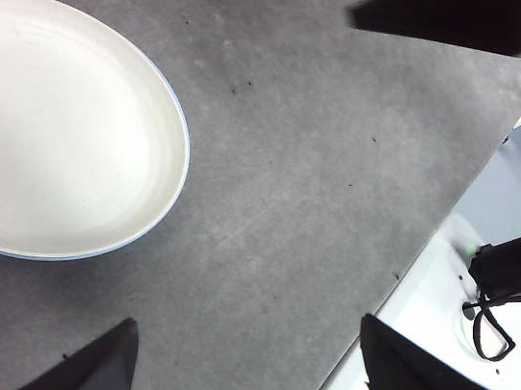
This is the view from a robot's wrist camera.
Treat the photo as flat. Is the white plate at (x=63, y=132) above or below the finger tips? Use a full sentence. In the photo, the white plate at (x=63, y=132) is above the finger tips.
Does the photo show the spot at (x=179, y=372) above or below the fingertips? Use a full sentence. In the photo, the spot at (x=179, y=372) is below the fingertips.
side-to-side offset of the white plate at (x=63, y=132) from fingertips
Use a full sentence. Taken left-right from the claw, the white plate is located 13.7 cm to the left.
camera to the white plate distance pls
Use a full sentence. The camera is separated from the white plate by 31.7 cm.
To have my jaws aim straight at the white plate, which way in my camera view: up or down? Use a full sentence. In the wrist camera frame, the gripper points at the white plate by going up.
